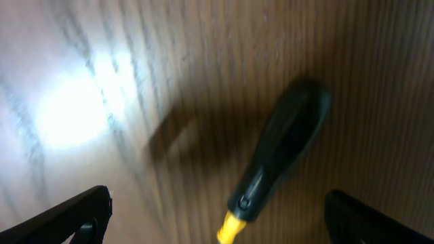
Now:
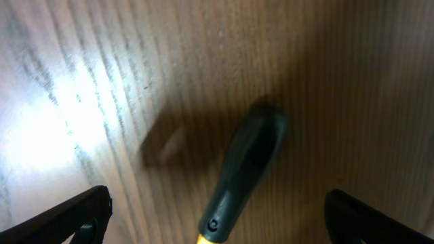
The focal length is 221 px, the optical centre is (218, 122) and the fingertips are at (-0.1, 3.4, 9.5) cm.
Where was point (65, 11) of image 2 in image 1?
out of view
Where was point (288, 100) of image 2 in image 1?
[330, 78]
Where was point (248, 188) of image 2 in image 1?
[284, 166]
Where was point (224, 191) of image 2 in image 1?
[258, 168]
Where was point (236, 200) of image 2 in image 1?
[268, 179]
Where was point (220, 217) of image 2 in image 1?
[251, 196]
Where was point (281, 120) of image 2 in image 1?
[326, 96]
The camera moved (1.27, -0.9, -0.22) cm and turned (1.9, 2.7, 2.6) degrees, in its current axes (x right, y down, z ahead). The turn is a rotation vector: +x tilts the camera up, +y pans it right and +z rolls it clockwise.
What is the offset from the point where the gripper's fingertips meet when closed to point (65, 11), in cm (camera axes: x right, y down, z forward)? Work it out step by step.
Same point in image 1: out of view, so can't triangulate
Depth by eye ≈ 9.1 cm
Right of the camera = (x − centre x) × depth ÷ focal length = (65 − 218) × 9.1 ÷ 221 = -6.3 cm
Down from the camera = (y − centre y) × depth ÷ focal length = (11 − 122) × 9.1 ÷ 221 = -4.6 cm
From the fingertips = (right, down, depth) − fingertips = (-6.3, -4.6, 9.1) − (-0.1, 3.4, 9.5) = (-6.2, -8.0, -0.4) cm
Is that point where the fingertips would close? no
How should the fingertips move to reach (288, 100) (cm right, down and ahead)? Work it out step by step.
Same point in image 1: (330, 78)
Lens distortion: small
With the camera's turn undone = (330, 78) rotated by (-1.9, -2.7, -2.6) degrees = (315, 82)
Disparity in x = 315 − 288 = 27 px
Pixels from centre = 315 − 218 = 97 px
Depth = (focal length × move right − pixels from centre × move ahead) ÷ disparity = (221 × 1.27 − 97 × (-0.22)) ÷ 27 = (280.67 − (-21.34)) ÷ 27 = 302.01 ÷ 27 = 11.2 cm
Right of the camera = (x − centre x) × depth ÷ focal length = (288 − 218) × 11.2 ÷ 221 = 3.5 cm
Down from the camera = (y − centre y) × depth ÷ focal length = (100 − 122) × 11.2 ÷ 221 = -1.1 cm
From the fingertips = (right, down, depth) − fingertips = (3.5, -1.1, 11.2) − (-0.1, 3.4, 9.5) = (3.6, -4.5, 1.7) cm
Is that point where the fingertips would close? no
